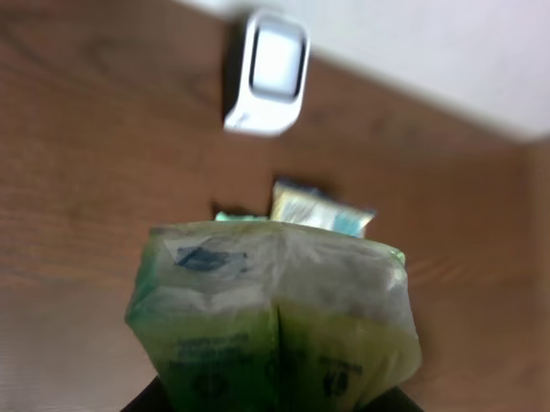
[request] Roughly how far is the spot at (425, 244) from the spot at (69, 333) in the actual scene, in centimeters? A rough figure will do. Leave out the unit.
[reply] 57
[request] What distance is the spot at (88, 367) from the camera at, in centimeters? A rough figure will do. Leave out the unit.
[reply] 37
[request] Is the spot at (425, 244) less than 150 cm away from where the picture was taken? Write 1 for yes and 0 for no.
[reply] 1
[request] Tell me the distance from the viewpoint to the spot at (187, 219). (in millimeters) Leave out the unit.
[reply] 438
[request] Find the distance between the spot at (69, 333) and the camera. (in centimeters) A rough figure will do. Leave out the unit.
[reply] 36
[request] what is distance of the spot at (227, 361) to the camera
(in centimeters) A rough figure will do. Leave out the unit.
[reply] 6
